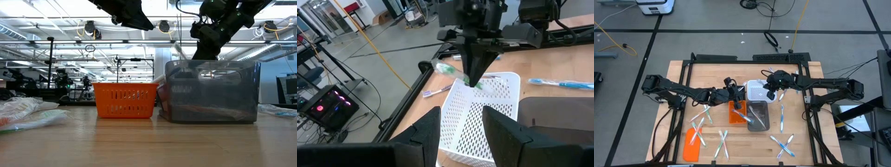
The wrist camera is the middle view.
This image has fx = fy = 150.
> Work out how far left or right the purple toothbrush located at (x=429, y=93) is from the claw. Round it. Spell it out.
seven centimetres to the left
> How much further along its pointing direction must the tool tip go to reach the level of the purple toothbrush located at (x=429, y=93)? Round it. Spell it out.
thirty-five centimetres
